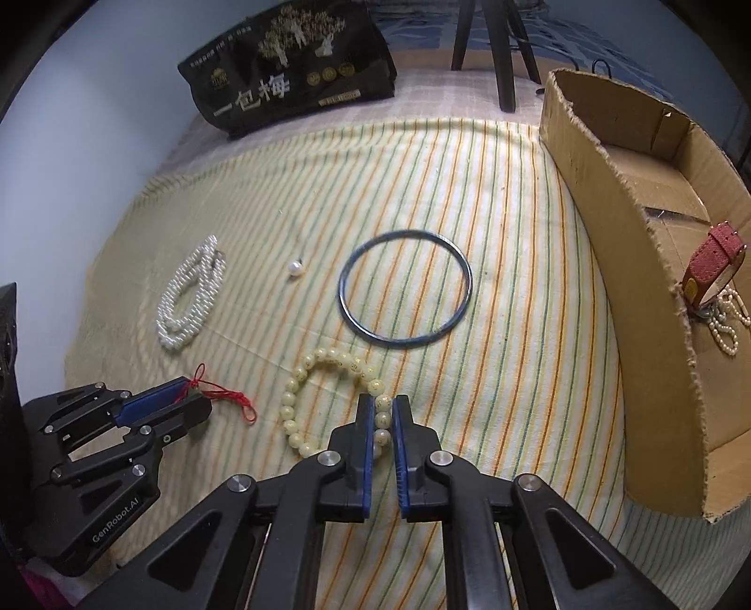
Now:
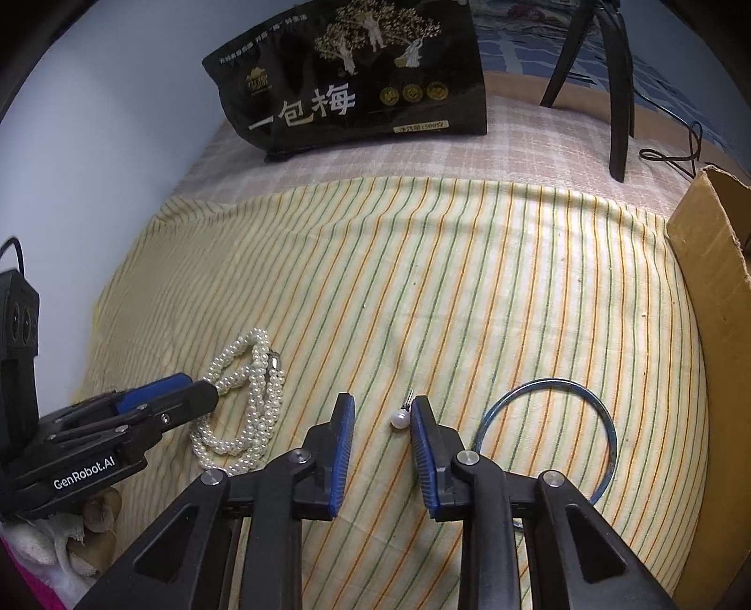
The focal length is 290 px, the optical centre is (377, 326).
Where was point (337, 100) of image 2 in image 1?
[276, 87]
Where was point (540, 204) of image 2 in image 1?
[415, 132]
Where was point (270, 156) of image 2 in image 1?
[231, 136]
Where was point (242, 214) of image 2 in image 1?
[208, 176]
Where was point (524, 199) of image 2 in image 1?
[403, 130]
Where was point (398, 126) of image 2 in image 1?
[322, 100]
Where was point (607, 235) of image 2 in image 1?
[472, 142]
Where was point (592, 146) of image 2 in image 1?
[485, 91]
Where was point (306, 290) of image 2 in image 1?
[245, 211]
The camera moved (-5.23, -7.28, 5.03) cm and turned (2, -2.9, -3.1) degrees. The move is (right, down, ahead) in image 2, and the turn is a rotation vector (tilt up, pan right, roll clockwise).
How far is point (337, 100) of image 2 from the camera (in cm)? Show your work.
In image 1: (276, 87)
Lens distortion: too large to triangulate
Depth by eye ≈ 18.7 cm
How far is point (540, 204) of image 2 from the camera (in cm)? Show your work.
In image 1: (415, 132)
Lens distortion: too large to triangulate
Depth by eye ≈ 14.7 cm
